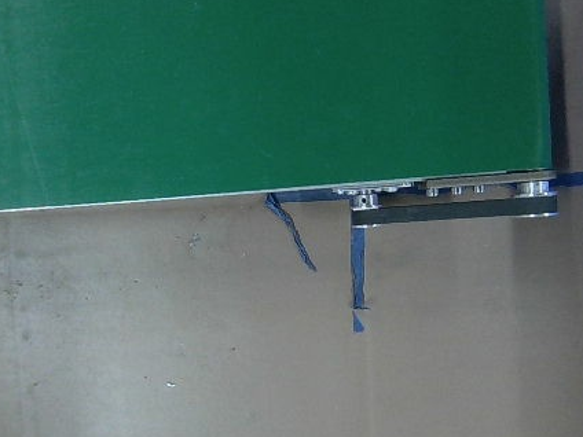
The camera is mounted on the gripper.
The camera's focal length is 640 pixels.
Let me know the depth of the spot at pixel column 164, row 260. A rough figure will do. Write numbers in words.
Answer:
Four hundred fifty-nine millimetres
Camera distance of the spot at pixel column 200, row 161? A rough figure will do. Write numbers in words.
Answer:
Three hundred eighty-seven millimetres
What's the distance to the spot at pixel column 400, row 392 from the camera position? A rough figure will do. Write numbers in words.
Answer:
Four hundred sixty-three millimetres
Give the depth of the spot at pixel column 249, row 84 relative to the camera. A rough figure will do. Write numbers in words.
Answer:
Three hundred eighty-eight millimetres
